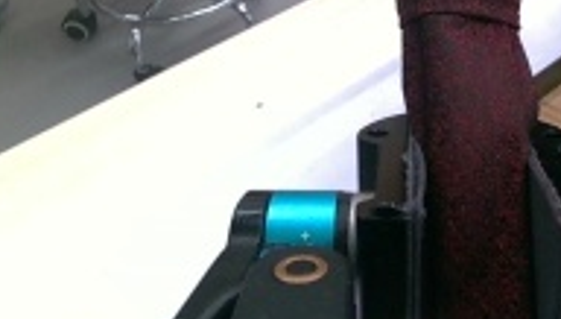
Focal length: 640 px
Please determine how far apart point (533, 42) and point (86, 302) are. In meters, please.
0.242
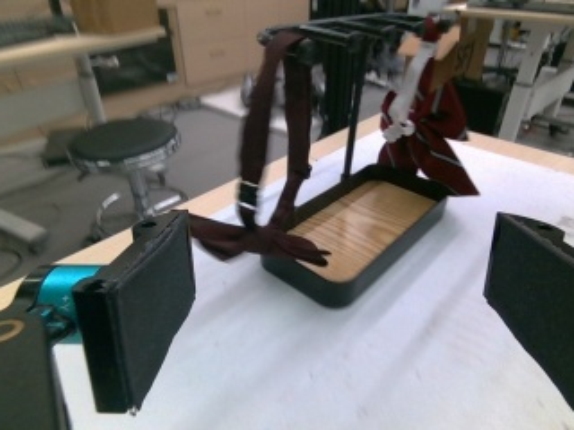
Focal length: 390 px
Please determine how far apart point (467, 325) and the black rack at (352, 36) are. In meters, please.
0.228
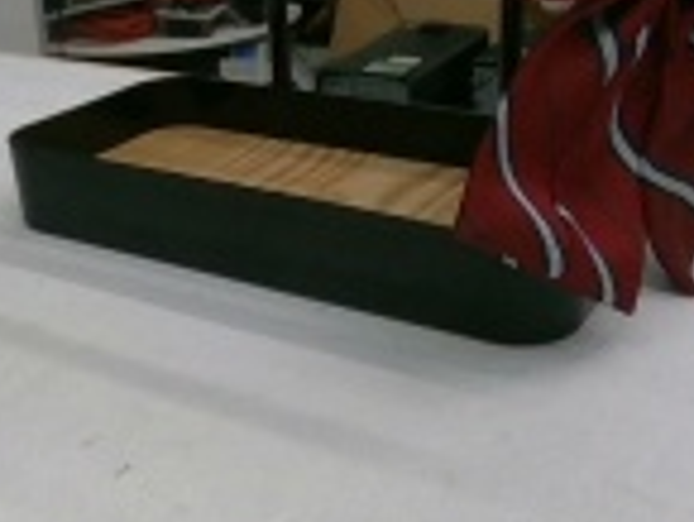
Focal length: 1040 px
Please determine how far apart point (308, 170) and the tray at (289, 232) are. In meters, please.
0.080
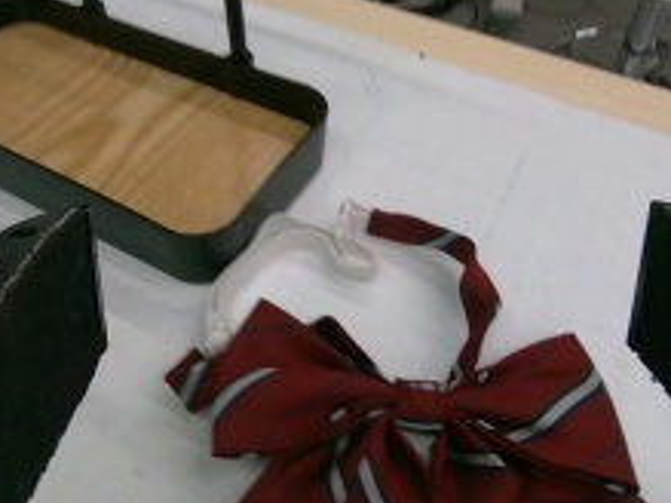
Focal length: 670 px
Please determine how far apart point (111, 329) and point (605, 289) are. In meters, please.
0.187
